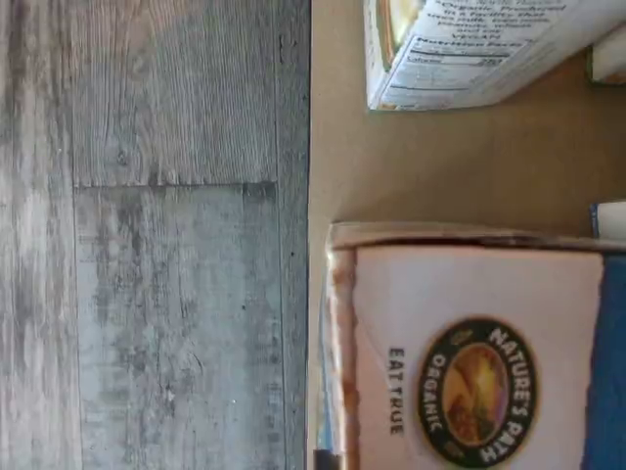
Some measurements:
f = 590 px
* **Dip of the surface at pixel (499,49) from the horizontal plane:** 90°
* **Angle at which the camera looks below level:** 87°
